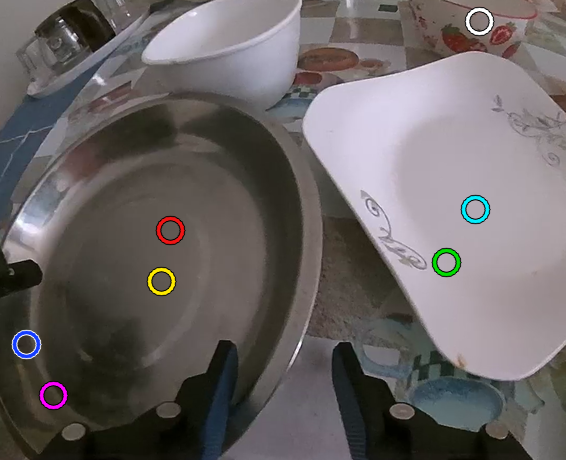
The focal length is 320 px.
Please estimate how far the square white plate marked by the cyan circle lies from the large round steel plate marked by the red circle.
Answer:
169 mm
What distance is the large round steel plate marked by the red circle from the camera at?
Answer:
182 mm
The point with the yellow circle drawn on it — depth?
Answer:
166 mm
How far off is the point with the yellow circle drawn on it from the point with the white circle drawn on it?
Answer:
269 mm
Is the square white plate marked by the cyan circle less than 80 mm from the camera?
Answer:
No
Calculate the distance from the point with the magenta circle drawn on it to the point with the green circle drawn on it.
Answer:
227 mm
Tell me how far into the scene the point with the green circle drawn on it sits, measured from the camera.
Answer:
132 mm
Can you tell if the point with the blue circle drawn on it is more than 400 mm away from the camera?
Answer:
No
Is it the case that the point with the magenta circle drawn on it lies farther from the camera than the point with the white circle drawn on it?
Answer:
No
